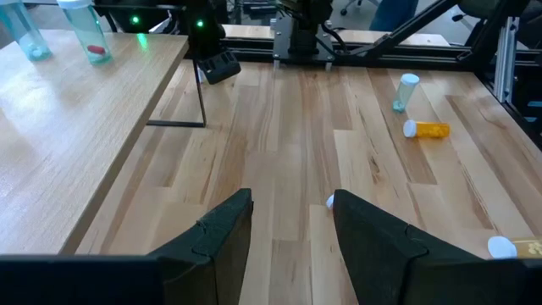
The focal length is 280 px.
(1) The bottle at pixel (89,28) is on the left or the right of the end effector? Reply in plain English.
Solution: To center on the bottle at pixel (89,28), the arm must translate left.
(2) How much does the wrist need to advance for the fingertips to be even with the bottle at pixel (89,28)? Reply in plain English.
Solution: To be level with the bottle at pixel (89,28), the gripper must still advance 0.189 meters.
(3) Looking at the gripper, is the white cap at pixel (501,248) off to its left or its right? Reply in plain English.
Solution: Relative to the gripper, the white cap at pixel (501,248) is on the right.
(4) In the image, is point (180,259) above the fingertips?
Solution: No.
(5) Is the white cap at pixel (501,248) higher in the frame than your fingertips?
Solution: No.
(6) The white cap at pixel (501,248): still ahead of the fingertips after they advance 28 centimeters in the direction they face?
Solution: no
